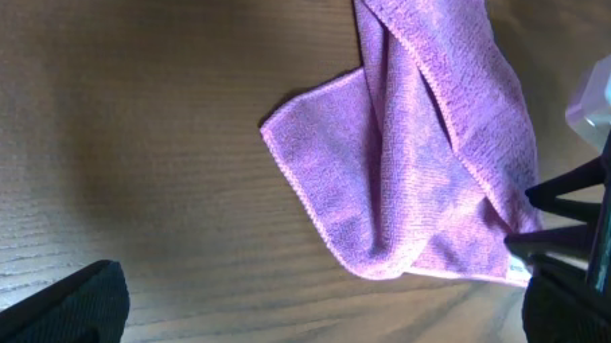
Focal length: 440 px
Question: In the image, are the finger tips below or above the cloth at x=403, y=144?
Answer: below

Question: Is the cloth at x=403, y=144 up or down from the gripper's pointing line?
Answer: down

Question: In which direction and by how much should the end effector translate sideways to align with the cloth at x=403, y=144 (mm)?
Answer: 44 mm right

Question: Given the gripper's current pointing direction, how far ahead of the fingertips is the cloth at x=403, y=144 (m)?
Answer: 0.135 m

